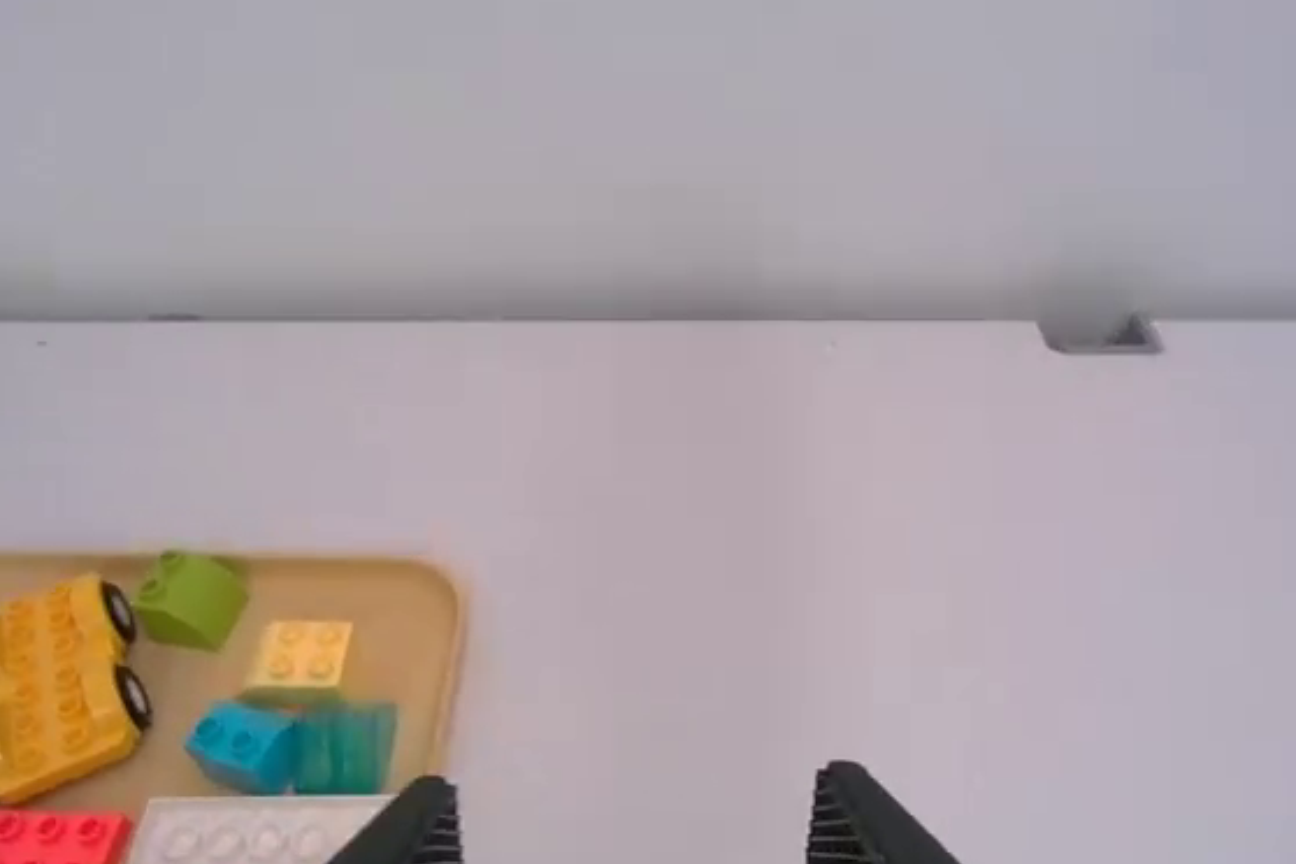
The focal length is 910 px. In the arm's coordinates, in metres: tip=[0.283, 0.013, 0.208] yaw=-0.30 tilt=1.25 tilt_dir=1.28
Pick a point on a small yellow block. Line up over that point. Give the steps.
Small yellow block: pixel (298, 660)
Spot straight below the gripper: below the image
Error right in the image: about -0.145 m
Error up in the image: about 0.173 m
Image right, in the arm's axes = (cos(yaw), sin(yaw)) = (cos(-0.30), sin(-0.30)) = (0.955, -0.296)
Image up, in the arm's axes = (-sin(yaw), cos(yaw)) = (0.296, 0.955)
Move = error right * image right + error up * image up = -0.145 * (0.955, -0.296) + 0.173 * (0.296, 0.955) = (-0.087, 0.208) m
New position = tip + move = (0.283, 0.013) + (-0.087, 0.208) = (0.196, 0.221) m
Distance to move = sqrt((-0.087)^2 + 0.208^2) = 0.225 m
Lined up before moving (within 0.02 m)? 0.225 >= 0.02, so no
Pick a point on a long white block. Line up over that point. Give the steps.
Long white block: pixel (256, 844)
Spot straight below the gripper: below the image
Error right in the image: about -0.144 m
Error up in the image: about 0.100 m
Image right, in the arm's axes = (cos(yaw), sin(yaw)) = (cos(-0.30), sin(-0.30)) = (0.955, -0.296)
Image up, in the arm's axes = (-sin(yaw), cos(yaw)) = (0.296, 0.955)
Move = error right * image right + error up * image up = -0.144 * (0.955, -0.296) + 0.100 * (0.296, 0.955) = (-0.108, 0.138) m
New position = tip + move = (0.283, 0.013) + (-0.108, 0.138) = (0.175, 0.151) m
Distance to move = sqrt((-0.108)^2 + 0.138^2) = 0.175 m
Lined up before moving (within 0.02 m)? 0.175 >= 0.02, so no
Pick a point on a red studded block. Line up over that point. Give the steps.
Red studded block: pixel (24, 858)
Spot straight below the gripper: below the image
Error right in the image: about -0.229 m
Error up in the image: about 0.096 m
Image right, in the arm's axes = (cos(yaw), sin(yaw)) = (cos(-0.30), sin(-0.30)) = (0.955, -0.296)
Image up, in the arm's axes = (-sin(yaw), cos(yaw)) = (0.296, 0.955)
Move = error right * image right + error up * image up = -0.229 * (0.955, -0.296) + 0.096 * (0.296, 0.955) = (-0.190, 0.159) m
New position = tip + move = (0.283, 0.013) + (-0.190, 0.159) = (0.093, 0.172) m
Distance to move = sqrt((-0.190)^2 + 0.159^2) = 0.248 m
Lined up before moving (within 0.02 m)? 0.248 >= 0.02, so no
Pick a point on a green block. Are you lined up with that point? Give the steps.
Green block: pixel (189, 598)
Spot straight below the gripper: below the image
Error right in the image: about -0.200 m
Error up in the image: about 0.204 m
Image right, in the arm's axes = (cos(yaw), sin(yaw)) = (cos(-0.30), sin(-0.30)) = (0.955, -0.296)
Image up, in the arm's axes = (-sin(yaw), cos(yaw)) = (0.296, 0.955)
Move = error right * image right + error up * image up = -0.200 * (0.955, -0.296) + 0.204 * (0.296, 0.955) = (-0.131, 0.254) m
New position = tip + move = (0.283, 0.013) + (-0.131, 0.254) = (0.152, 0.267) m
Distance to move = sqrt((-0.131)^2 + 0.254^2) = 0.286 m
Lined up (within 0.02 m)? 0.286 >= 0.02, so no
